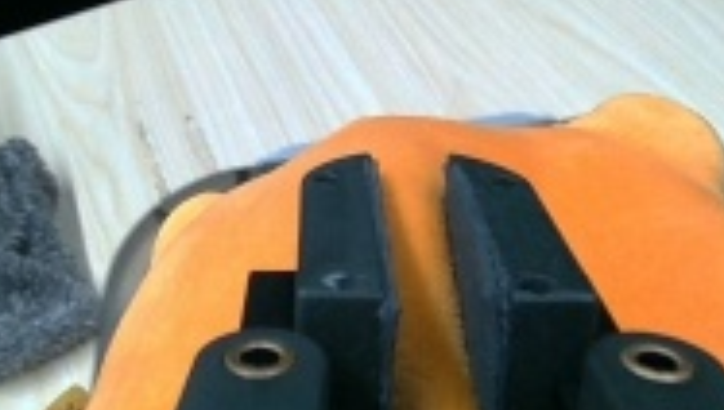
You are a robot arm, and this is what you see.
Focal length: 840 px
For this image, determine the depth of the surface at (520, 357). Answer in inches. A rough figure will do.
3 inches.
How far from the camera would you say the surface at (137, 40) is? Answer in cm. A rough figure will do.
47 centimetres.
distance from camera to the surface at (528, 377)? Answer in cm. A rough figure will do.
8 centimetres.
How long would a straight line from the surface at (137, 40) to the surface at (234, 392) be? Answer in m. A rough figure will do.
0.43 metres.
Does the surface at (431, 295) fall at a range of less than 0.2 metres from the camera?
Yep.
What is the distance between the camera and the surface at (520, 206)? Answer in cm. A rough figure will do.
9 centimetres.
